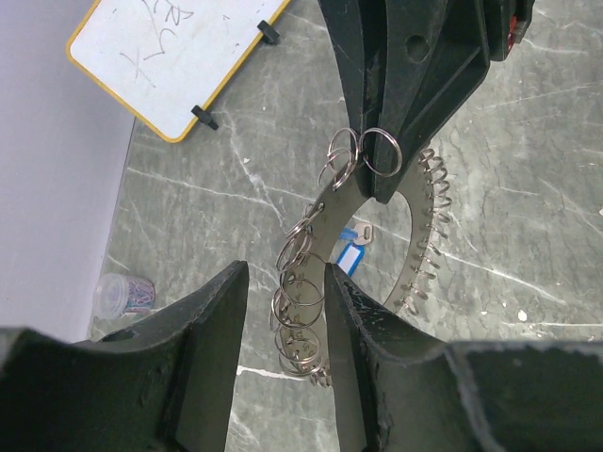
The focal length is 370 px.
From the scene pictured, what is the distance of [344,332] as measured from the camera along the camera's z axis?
8.0 centimetres

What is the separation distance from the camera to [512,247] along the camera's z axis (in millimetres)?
320

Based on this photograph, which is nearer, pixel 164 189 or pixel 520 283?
pixel 520 283

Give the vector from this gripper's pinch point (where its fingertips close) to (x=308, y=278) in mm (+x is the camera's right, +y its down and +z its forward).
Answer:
(2, 4, 20)

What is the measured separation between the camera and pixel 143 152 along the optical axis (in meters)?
0.611

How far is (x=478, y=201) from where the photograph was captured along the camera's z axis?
0.343 metres

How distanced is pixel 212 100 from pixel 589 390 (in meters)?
0.553

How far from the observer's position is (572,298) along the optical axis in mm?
291

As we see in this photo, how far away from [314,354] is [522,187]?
259mm

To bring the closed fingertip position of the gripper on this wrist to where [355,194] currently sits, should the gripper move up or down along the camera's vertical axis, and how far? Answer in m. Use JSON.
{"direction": "up", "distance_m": 0.035}

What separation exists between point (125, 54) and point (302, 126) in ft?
0.930

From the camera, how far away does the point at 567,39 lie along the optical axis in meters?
0.341

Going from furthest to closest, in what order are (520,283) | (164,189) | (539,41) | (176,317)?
(164,189), (539,41), (520,283), (176,317)

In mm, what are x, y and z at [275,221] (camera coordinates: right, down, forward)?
(-30, -8, 447)

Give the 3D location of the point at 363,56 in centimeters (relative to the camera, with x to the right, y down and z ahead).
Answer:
(2.4, -6.7, 14.2)

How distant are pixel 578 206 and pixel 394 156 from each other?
239mm

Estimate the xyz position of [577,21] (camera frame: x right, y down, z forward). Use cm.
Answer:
(25.7, -19.3, 34.1)

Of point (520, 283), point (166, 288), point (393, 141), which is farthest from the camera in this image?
point (166, 288)

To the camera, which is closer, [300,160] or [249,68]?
[300,160]

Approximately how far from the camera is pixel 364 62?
0.144 m

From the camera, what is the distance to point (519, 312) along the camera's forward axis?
12.04 inches

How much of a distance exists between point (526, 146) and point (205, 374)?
358 millimetres

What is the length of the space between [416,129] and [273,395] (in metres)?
0.330

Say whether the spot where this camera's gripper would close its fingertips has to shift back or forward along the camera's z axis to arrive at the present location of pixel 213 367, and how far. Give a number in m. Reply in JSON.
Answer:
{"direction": "back", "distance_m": 0.063}

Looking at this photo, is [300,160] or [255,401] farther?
[300,160]

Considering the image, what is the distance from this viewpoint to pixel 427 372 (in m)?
0.033

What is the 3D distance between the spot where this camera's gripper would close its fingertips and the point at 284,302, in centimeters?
2.5
